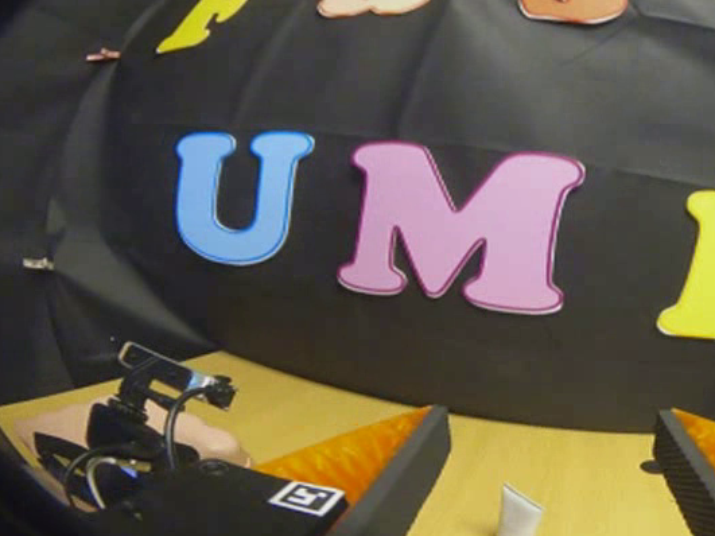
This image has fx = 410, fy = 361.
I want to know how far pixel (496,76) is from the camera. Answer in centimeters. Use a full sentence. The camera is separated from pixel (496,76) by 52.2 centimeters.
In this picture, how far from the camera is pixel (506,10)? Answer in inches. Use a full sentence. The estimated depth of pixel (506,10) from the camera is 19.7 inches.
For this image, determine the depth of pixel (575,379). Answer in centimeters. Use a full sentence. From the lens, pixel (575,379) is about 55.5 centimeters away.
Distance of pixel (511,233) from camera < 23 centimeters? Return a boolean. False
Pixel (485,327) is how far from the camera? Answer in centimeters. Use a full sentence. The distance from the camera to pixel (485,327) is 60.5 centimeters.
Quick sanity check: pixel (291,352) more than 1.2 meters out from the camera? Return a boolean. False
